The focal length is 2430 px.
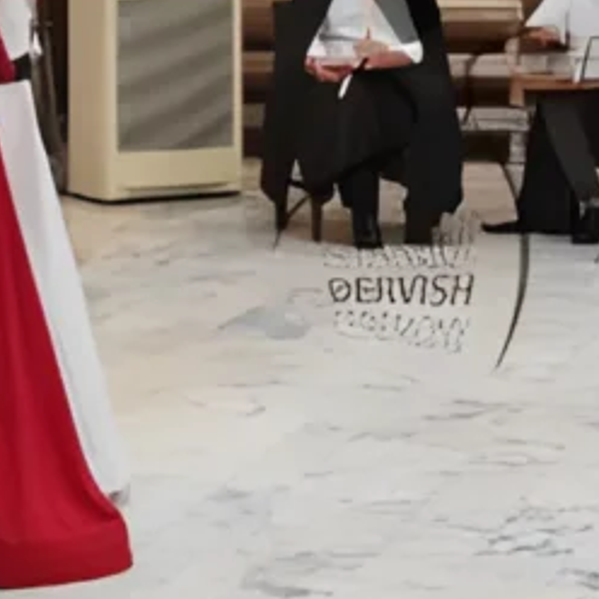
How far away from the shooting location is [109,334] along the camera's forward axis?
7.02m

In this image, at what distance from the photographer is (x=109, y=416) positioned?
197 inches

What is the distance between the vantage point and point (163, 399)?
20.2 feet

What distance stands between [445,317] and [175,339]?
0.99 meters

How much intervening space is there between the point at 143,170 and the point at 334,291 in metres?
1.94

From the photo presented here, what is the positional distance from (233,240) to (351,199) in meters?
0.51

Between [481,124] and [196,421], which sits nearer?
[196,421]

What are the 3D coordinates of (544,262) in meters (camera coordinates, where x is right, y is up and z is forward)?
(0.82, 0.12, 8.10)

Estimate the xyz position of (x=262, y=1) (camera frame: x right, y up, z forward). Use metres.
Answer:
(-0.17, 1.36, 11.07)

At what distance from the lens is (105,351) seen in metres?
6.79

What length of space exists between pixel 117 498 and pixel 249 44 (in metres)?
6.10

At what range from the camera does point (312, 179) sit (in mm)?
8323

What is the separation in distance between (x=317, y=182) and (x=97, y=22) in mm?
1408

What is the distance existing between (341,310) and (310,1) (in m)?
1.52

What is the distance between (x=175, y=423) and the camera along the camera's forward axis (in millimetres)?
5893

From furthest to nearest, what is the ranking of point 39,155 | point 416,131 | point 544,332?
point 416,131 → point 544,332 → point 39,155

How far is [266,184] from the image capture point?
8558 mm

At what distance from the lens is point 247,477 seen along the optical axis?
5362 millimetres

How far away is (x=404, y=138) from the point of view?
8.33 metres

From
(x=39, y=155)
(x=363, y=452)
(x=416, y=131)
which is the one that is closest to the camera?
(x=39, y=155)

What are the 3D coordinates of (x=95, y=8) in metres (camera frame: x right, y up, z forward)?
(-0.78, 1.11, 9.24)

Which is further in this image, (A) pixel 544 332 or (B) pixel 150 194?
(B) pixel 150 194

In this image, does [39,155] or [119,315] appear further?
[119,315]
